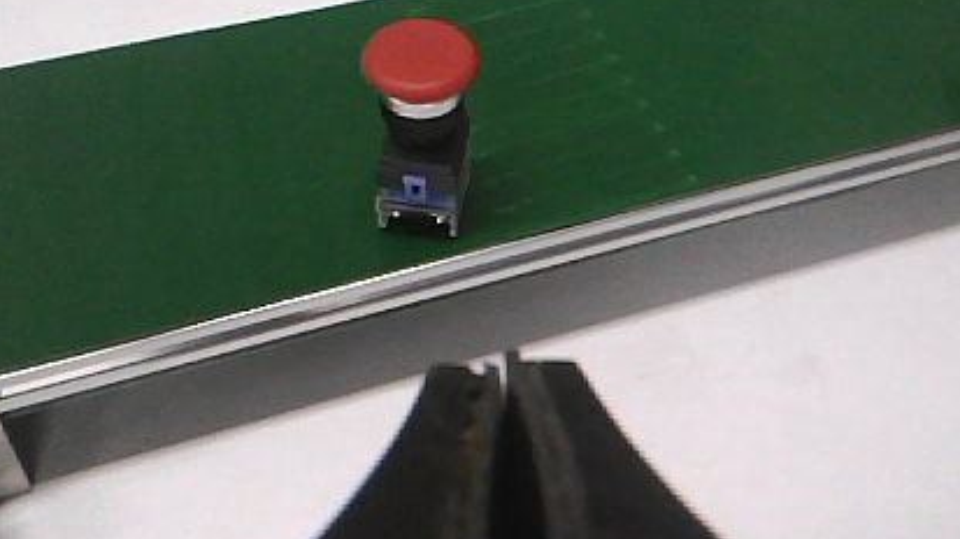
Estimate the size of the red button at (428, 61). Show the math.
True span ≈ 3.7 cm
Edge pixels: (363, 61), (480, 61)
Span in the image = 480 − 363 = 117 px
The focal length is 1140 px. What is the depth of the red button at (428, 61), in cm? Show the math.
Depth = focal length × true span / span in the image = 1140 × 3.7 / 117 = 36.1 cm
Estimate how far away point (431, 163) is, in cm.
37.4
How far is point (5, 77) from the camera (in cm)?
46.2
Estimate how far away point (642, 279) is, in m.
0.491
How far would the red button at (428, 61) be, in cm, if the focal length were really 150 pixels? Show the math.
Depth = focal length × true span / span in the image = 150 × 3.7 / 117 = 4.7 cm
